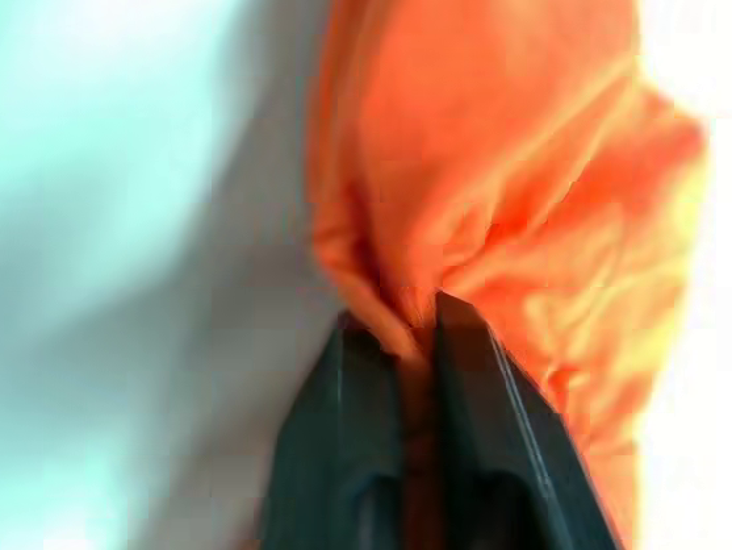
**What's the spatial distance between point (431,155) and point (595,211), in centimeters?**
The distance is about 5.0 centimeters.

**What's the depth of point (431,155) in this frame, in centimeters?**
Somewhere near 7.8 centimeters.

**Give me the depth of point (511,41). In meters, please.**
It's 0.085 meters away.

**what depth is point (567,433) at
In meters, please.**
The camera is 0.064 meters from point (567,433).

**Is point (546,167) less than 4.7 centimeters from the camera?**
No.

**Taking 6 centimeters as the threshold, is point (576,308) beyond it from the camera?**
Yes.

